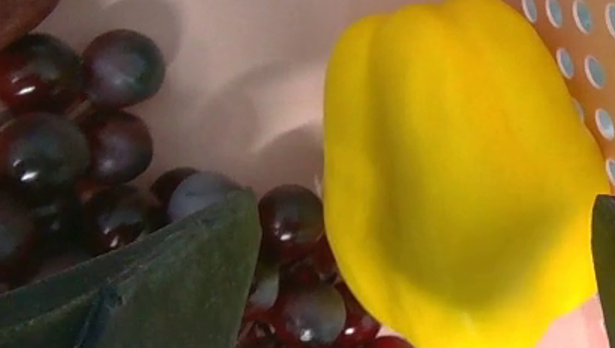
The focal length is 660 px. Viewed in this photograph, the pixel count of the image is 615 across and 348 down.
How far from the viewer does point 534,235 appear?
0.148 m

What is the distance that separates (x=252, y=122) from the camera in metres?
0.207

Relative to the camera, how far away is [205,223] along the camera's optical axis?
0.420 feet

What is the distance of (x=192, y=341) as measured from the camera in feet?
0.395

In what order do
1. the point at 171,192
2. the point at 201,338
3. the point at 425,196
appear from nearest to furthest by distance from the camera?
the point at 201,338
the point at 425,196
the point at 171,192

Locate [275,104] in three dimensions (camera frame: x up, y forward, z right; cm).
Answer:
(2.1, 20.6, -0.9)

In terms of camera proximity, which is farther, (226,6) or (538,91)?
(226,6)

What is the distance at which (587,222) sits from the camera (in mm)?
150

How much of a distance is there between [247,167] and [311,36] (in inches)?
1.78

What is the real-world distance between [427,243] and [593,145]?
5.4cm

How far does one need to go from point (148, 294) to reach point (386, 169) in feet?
0.233

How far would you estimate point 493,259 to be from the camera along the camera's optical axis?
5.80 inches

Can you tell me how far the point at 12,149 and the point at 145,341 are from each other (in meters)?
0.081

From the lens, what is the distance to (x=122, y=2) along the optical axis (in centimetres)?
19.4

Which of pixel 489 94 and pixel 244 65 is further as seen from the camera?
pixel 244 65

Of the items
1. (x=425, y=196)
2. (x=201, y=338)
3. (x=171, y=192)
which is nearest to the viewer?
(x=201, y=338)

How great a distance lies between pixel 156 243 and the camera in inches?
4.64

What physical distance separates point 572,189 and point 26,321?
11.6 cm

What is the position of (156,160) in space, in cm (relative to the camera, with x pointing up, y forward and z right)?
(0.5, 20.9, -4.3)

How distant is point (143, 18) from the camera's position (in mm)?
195

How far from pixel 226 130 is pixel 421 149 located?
0.076 metres

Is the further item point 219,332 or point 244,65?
point 244,65

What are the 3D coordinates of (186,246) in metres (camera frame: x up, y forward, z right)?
(-0.012, 0.117, -0.019)
